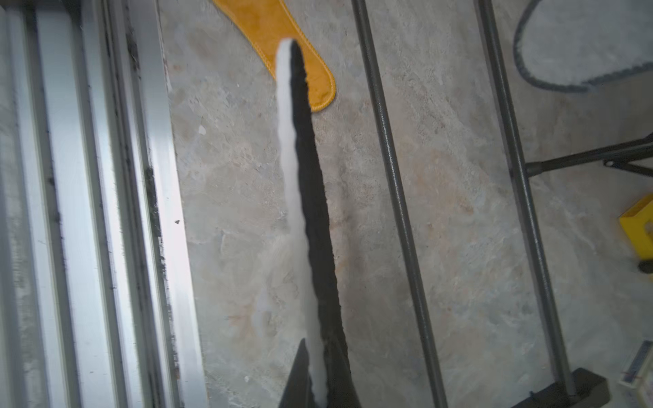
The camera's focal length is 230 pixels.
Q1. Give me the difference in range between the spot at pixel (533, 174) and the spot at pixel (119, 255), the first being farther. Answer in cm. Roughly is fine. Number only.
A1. 10

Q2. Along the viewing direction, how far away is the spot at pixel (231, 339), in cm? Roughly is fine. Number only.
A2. 21

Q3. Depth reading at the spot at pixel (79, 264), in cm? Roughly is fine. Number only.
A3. 19

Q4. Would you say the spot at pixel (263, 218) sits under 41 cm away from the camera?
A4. Yes

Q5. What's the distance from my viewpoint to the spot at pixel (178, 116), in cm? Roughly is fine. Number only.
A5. 22

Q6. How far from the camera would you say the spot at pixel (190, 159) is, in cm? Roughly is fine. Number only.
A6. 22

